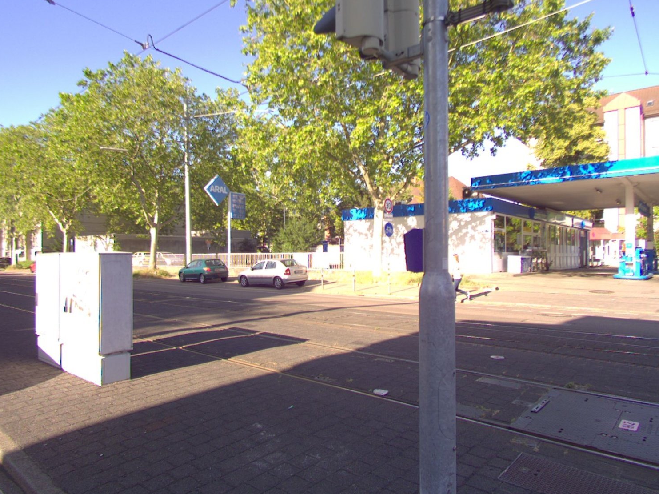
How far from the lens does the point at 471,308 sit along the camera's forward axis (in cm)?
1260

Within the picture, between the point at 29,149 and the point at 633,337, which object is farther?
the point at 29,149

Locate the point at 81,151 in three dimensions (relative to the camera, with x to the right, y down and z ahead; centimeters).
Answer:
(-1863, -696, 3283)

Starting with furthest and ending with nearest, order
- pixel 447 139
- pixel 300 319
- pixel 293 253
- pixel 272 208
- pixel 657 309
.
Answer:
pixel 272 208 → pixel 293 253 → pixel 657 309 → pixel 300 319 → pixel 447 139

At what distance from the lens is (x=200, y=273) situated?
25.5m

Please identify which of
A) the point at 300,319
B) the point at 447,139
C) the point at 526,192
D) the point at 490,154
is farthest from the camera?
the point at 526,192

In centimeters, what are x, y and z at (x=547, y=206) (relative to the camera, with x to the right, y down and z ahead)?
(1545, -276, 3191)

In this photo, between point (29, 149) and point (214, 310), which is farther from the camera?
point (29, 149)

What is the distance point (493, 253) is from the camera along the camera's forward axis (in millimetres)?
23083

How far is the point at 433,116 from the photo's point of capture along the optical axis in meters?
1.96

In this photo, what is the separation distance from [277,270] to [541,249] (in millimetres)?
16058

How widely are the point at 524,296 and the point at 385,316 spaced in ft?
25.5

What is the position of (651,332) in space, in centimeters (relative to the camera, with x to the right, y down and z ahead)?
(557, 143, 783)

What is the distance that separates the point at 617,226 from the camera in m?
43.4

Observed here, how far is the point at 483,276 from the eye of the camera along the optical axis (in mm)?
22451

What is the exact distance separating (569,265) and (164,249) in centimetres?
3971

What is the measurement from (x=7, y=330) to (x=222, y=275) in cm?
1758

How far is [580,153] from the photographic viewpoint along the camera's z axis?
52.9 m

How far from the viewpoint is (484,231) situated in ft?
75.9

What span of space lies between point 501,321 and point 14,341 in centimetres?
896

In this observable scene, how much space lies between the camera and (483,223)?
2320 cm

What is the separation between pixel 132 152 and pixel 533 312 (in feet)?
92.0
